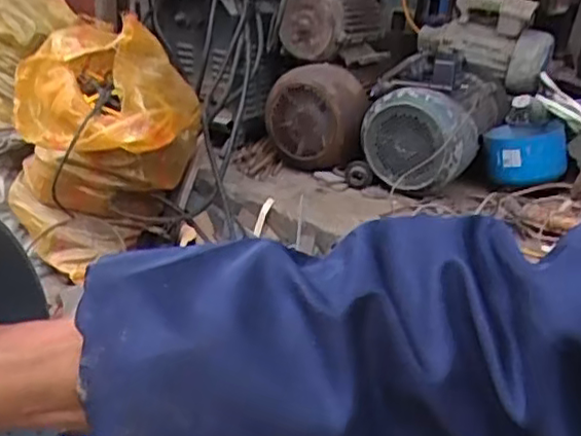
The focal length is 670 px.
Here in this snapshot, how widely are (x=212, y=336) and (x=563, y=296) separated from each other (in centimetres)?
14.2

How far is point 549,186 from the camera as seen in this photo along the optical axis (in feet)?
5.29

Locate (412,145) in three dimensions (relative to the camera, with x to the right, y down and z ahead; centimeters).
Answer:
(29.4, -17.4, 160.8)

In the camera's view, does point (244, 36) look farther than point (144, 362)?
Yes

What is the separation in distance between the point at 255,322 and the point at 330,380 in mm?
40

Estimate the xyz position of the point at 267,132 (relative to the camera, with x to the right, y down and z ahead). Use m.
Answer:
(-0.063, -0.239, 1.874)

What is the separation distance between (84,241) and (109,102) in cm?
30.3

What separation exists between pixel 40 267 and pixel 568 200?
116.6 cm

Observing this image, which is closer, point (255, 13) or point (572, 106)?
point (572, 106)

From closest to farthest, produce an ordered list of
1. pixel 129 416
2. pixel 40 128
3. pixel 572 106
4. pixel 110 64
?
pixel 129 416
pixel 40 128
pixel 110 64
pixel 572 106

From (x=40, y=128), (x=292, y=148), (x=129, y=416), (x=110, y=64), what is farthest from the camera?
(x=292, y=148)

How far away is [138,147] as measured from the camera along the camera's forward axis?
1315 mm

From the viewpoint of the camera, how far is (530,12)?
1706mm

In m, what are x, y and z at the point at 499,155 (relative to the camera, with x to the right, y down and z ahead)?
(0.489, -0.146, 1.565)

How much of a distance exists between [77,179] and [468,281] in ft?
4.09

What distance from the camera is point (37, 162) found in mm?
1473

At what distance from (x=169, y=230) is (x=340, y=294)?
1.14 meters

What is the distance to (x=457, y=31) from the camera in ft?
6.14

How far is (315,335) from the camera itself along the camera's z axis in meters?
0.29

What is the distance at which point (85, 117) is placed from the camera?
4.368 ft

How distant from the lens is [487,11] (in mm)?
1900

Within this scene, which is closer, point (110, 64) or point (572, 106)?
point (110, 64)

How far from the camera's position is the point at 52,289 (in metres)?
1.44
